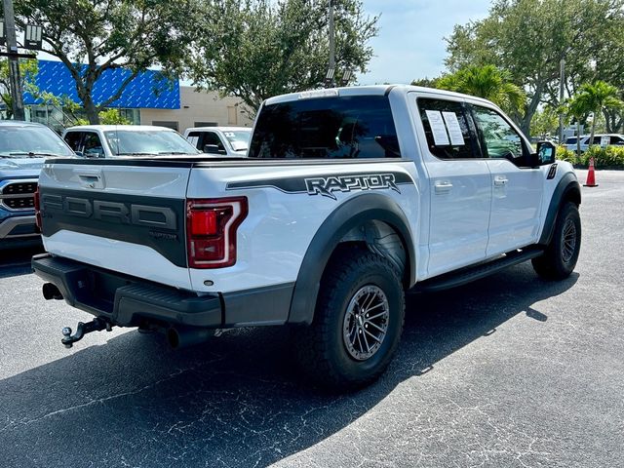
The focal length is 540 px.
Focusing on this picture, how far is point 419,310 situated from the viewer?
16.8 ft

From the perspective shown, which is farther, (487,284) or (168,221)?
(487,284)

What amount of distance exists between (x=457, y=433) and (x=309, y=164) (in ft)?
5.62

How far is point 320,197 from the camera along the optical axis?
10.2 feet

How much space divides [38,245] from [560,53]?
38941mm

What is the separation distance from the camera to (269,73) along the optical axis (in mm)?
25188

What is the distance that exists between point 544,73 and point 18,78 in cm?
3498

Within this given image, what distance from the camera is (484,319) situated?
4.84 m

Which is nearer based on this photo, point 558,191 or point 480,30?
point 558,191

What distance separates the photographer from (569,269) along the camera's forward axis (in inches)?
241

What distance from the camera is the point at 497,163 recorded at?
15.8ft

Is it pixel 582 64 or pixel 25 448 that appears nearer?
pixel 25 448

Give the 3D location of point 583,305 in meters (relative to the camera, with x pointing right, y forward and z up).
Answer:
(2.58, 5.17, -0.68)

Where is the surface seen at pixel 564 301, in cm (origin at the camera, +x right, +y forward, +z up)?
(246, 532, -66)

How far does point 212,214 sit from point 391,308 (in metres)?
1.54

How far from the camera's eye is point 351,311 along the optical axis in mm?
3338

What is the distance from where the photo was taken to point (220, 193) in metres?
2.64

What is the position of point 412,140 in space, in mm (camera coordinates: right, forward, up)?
(735, 3961, 678)

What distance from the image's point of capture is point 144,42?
22297 mm

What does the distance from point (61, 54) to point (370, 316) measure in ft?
72.7

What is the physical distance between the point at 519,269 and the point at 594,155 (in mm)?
22031

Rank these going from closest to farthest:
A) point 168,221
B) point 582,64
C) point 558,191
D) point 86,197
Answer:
point 168,221
point 86,197
point 558,191
point 582,64

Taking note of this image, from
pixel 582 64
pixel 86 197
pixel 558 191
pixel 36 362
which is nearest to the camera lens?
pixel 86 197
